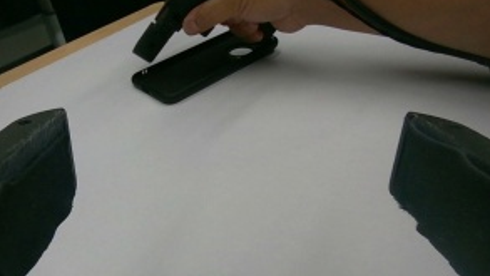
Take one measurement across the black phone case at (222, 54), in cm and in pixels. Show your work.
True span: about 14.6 cm
Edge pixels: (145, 93), (271, 30)
Span in the image = sqrt((271 - 145)^2 + (93 - 30)^2) = 141 px
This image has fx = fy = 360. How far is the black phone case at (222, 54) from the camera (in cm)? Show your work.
Depth = focal length * true span / span in the image = 360 * 14.6 / 141 = 37.3 cm
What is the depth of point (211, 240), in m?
0.221
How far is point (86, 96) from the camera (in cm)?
39.9
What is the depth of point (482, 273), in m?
0.072
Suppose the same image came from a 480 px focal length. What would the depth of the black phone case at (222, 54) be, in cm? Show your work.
Depth = focal length * true span / span in the image = 480 * 14.6 / 141 = 49.7 cm
